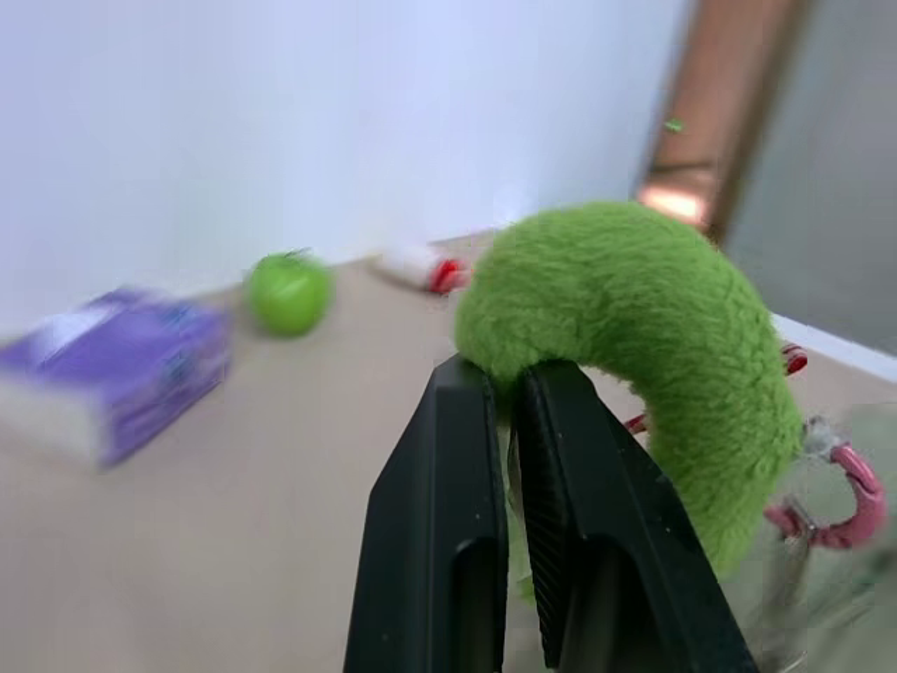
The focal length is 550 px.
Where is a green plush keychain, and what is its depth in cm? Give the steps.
Pixel: (645, 337)
Endpoints: (505, 230), (785, 470)
Size in the image = sqrt((785 - 505)^2 + (470 - 230)^2) = 369 px
Actual size: about 5.8 cm
Depth = focal length * actual size / size in the image = 550 * 5.8 / 369 = 8.6 cm
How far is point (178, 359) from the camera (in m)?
0.374
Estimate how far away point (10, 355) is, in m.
0.342
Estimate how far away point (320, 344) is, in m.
0.503
